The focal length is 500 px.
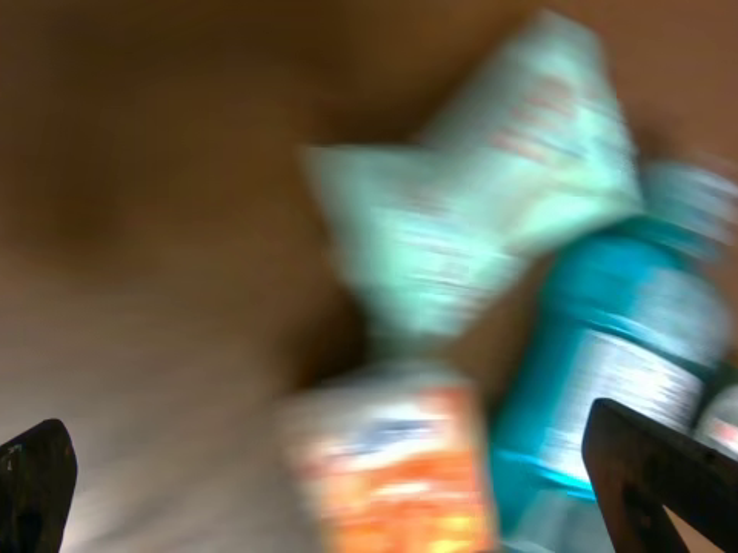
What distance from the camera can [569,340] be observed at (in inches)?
8.32

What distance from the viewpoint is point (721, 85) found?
26.2 centimetres

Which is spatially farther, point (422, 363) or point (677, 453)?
point (422, 363)

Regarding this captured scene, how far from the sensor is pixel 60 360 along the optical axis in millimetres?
141

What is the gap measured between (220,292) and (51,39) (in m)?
0.091

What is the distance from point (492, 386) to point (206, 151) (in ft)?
0.495

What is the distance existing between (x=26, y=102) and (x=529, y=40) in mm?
175

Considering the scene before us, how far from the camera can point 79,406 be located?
145 millimetres

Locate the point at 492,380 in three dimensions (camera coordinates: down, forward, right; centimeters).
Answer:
(4.4, 22.0, 5.2)

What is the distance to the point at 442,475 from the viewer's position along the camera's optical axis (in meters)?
0.175

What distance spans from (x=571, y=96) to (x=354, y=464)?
0.153m

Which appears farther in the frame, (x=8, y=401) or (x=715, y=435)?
(x=715, y=435)

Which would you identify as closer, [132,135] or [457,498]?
[132,135]

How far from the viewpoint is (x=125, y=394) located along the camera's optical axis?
5.94 inches

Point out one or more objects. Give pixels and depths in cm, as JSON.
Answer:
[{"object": "pale green packet", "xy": [475, 200], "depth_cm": 17.9}, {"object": "teal bottle", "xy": [614, 369], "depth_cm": 20.6}]

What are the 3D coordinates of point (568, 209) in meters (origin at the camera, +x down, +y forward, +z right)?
(-0.025, 0.194, 0.074)

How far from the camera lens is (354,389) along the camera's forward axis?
16.9 centimetres

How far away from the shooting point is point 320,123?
176 mm
